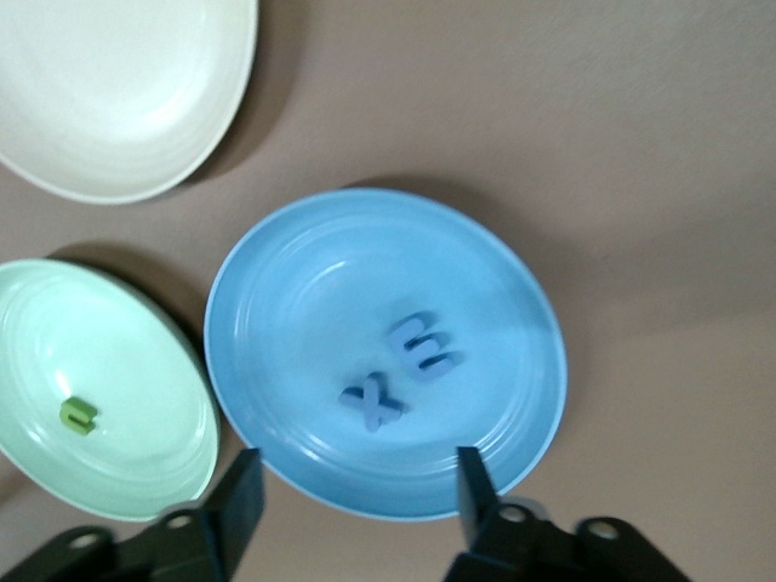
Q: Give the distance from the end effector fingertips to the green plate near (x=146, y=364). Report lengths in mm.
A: approx. 221 mm
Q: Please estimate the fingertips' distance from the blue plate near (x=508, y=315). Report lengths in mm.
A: approx. 118 mm
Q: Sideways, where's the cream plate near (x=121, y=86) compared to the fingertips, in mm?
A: 136 mm to the left
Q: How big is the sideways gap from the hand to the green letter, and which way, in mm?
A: 221 mm to the left
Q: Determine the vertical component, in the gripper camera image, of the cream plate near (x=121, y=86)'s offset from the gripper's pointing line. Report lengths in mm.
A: 161 mm up
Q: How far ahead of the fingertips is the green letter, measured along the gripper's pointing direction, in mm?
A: approx. 181 mm
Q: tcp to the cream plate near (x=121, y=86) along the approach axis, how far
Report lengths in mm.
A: approx. 112 mm
